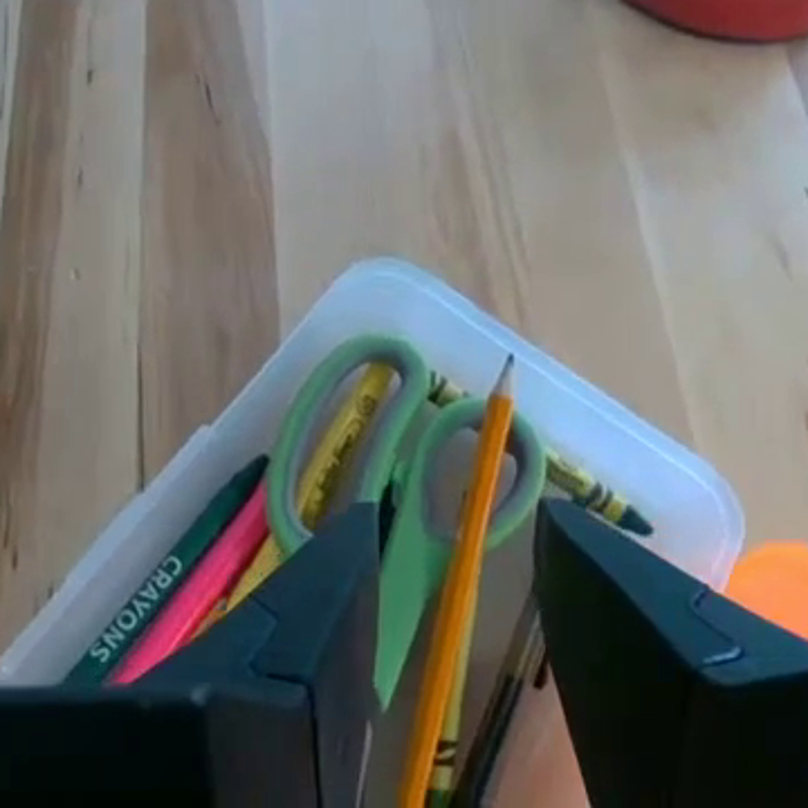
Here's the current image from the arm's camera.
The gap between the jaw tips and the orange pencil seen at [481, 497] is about nine centimetres.
